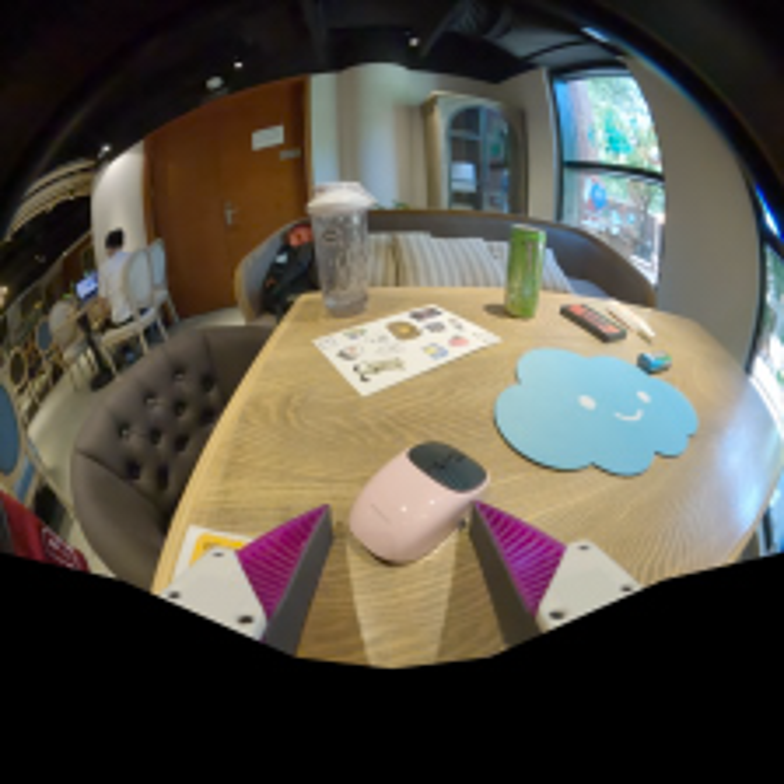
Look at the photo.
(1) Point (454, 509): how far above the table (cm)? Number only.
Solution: 2.4
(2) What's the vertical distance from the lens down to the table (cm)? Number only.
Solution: 19.2
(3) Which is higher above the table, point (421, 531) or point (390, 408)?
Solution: point (421, 531)
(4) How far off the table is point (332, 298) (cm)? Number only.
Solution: 3.5
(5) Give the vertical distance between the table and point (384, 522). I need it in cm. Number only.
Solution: 2.4
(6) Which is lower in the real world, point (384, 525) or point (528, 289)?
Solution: point (384, 525)
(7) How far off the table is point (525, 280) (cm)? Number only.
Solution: 6.5
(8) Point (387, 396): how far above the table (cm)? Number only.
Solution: 0.0
